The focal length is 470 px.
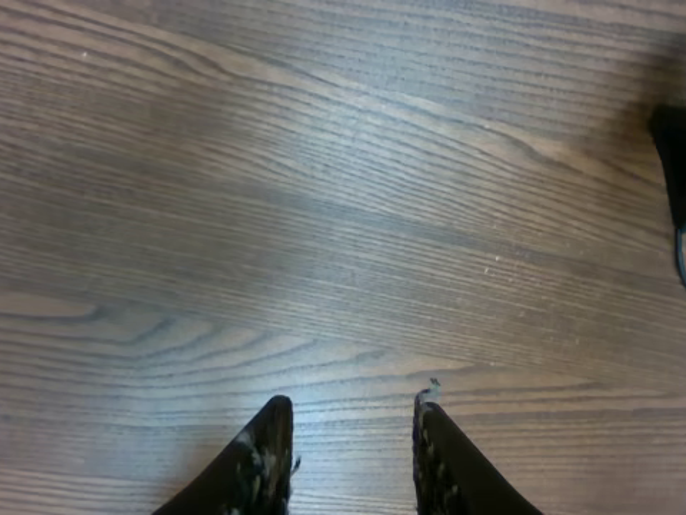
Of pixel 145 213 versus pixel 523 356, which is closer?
pixel 145 213

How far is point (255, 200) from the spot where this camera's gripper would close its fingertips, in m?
0.205

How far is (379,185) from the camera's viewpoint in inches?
11.37

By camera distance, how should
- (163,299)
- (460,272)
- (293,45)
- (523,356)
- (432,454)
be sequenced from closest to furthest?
(432,454), (293,45), (163,299), (460,272), (523,356)

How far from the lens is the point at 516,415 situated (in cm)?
35.1

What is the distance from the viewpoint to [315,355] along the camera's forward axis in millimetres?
312

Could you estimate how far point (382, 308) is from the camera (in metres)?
0.311

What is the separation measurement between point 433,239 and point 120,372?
0.709 feet

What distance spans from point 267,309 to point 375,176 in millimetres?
108

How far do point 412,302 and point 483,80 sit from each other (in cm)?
14.8

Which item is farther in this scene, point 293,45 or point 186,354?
point 186,354

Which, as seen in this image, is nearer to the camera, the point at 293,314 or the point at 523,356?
the point at 293,314

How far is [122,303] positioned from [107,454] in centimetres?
10.6

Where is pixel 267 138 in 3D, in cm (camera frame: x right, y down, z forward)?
(-4.3, -6.9, 27.2)

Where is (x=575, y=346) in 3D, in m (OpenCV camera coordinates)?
(0.176, 0.067, 0.343)

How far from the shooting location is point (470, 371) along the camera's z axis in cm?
33.4

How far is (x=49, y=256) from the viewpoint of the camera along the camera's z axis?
27.1cm

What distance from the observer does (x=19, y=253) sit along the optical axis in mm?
268

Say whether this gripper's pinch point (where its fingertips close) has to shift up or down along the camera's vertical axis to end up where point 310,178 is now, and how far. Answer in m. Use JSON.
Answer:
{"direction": "up", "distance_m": 0.082}

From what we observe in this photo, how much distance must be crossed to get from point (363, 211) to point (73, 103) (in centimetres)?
17.1

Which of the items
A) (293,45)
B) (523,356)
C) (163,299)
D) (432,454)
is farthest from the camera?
(523,356)

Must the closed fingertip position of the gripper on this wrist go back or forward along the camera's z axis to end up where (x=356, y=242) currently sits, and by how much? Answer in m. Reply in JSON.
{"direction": "forward", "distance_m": 0.201}

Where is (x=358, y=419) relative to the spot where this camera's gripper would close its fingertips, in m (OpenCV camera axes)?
(0.008, 0.082, 0.235)

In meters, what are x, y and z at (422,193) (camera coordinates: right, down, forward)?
(0.051, -0.040, 0.294)

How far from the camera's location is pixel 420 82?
27.7cm

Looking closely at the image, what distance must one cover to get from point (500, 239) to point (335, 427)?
17.4cm

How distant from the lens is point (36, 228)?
266 millimetres
